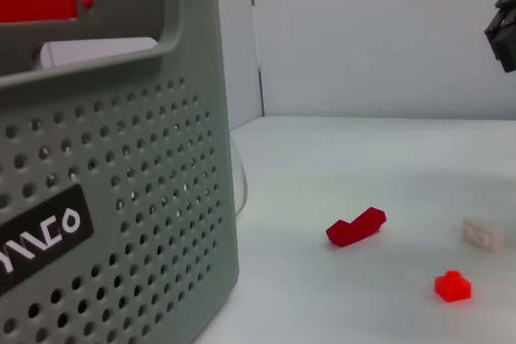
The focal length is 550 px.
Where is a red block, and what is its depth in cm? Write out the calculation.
Location: (452, 286)
Edge pixels: (452, 270), (452, 301)
Span in pixels = 301 - 270 = 31 px
Real span ≈ 1.9 cm
Distance = focal length × real span / span in pixels = 550 × 1.9 / 31 = 33.7 cm
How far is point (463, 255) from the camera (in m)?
0.384
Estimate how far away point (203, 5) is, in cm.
27.8
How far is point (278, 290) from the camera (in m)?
0.357
